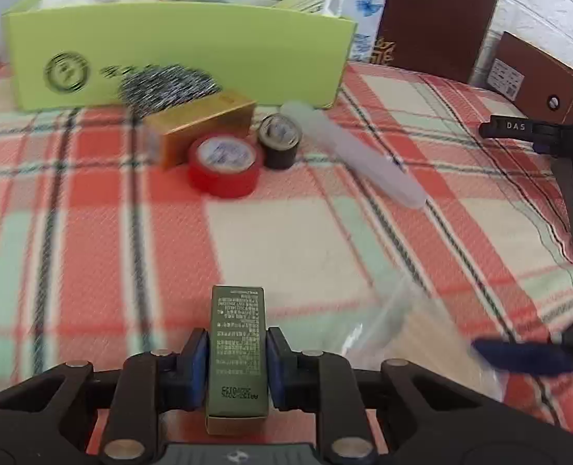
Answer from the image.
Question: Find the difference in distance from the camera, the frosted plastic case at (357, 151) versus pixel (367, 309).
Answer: Close to 3.5 inches.

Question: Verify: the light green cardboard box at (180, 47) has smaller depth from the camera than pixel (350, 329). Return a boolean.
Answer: false

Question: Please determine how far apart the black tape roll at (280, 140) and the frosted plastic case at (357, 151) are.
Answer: About 2.5 inches.

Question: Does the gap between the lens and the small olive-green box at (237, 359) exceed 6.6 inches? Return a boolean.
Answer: false

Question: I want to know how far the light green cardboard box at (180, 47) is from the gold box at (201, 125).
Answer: Somewhere around 3.0 inches.

